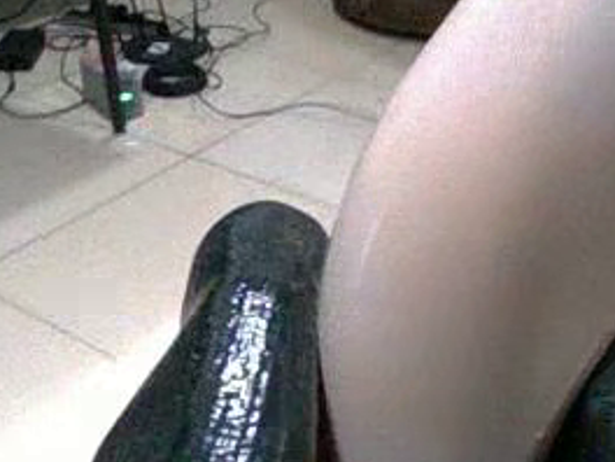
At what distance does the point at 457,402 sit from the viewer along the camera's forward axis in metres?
0.06

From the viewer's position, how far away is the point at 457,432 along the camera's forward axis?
0.213 ft

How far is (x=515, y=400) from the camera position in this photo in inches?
2.51

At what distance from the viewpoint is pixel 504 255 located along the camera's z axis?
0.06 metres

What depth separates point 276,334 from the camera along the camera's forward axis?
0.07 metres

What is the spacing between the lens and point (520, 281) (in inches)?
2.35

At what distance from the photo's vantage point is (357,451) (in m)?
0.07

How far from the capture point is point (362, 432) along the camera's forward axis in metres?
0.07
